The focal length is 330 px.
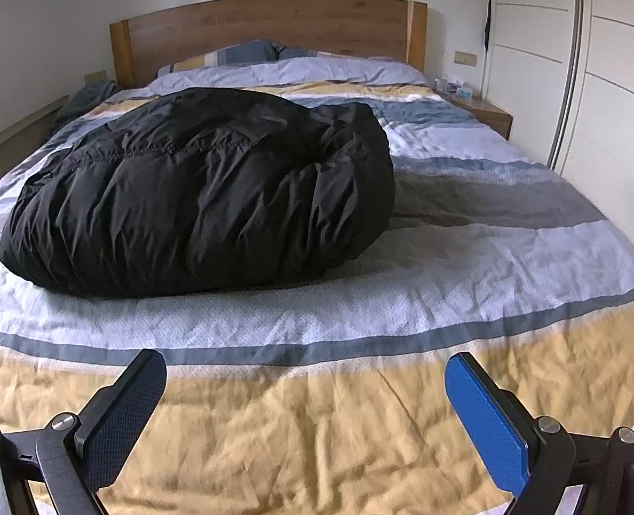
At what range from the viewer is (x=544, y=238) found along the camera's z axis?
46.5 centimetres

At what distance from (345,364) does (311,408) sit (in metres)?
0.06

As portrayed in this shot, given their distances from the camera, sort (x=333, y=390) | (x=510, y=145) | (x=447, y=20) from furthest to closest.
(x=447, y=20) → (x=510, y=145) → (x=333, y=390)

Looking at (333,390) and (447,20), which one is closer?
(333,390)

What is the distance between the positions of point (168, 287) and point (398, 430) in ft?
0.91

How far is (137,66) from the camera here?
4.931 feet

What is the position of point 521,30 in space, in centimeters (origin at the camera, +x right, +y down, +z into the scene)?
(119.5, -130.6, 127.4)

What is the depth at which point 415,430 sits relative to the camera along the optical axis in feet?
0.82

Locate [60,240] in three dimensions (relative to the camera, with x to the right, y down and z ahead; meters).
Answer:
(-0.294, -0.020, 0.292)

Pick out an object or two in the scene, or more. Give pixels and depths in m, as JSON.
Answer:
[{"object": "jacket", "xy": [204, 193], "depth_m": 0.329}, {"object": "small bedside table", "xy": [485, 110], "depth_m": 1.579}, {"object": "cover", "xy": [299, 428], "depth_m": 0.253}]

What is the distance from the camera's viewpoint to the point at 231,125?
0.39m

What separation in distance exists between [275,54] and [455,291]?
1.70 metres

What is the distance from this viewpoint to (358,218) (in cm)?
33.7

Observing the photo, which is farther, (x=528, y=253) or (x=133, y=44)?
(x=133, y=44)

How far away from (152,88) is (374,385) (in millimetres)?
1674

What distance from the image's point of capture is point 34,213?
295mm

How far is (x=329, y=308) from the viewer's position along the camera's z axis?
35.2 cm

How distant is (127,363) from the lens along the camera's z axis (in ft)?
0.94
